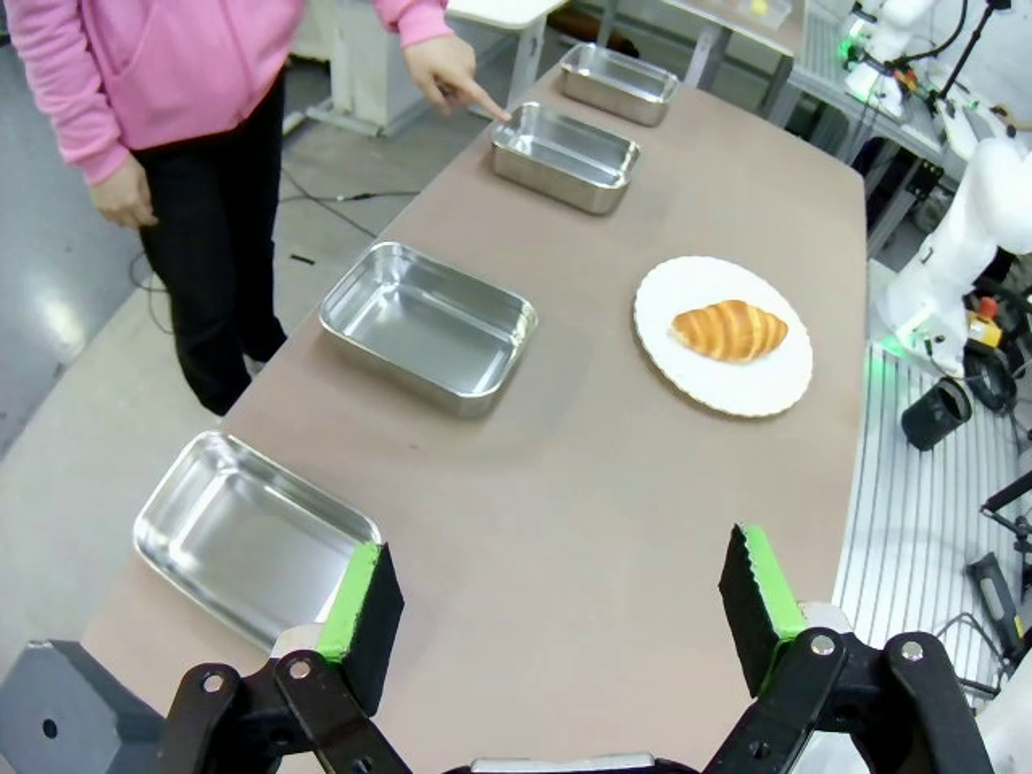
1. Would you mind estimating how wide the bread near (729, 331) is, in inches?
About 2.7 in
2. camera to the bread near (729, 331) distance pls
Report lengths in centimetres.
About 59.9 cm
